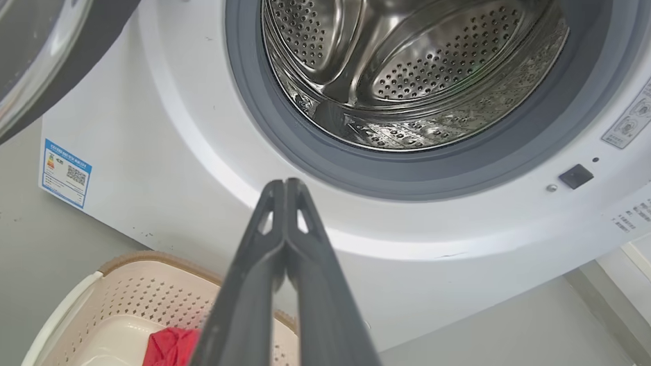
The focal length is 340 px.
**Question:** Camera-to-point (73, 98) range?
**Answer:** Approx. 354mm

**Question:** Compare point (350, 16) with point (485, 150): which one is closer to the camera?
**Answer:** Point (485, 150)

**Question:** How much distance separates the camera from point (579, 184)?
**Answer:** Approx. 355mm

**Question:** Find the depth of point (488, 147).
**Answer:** Approx. 376mm

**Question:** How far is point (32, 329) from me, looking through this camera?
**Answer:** Approx. 389mm

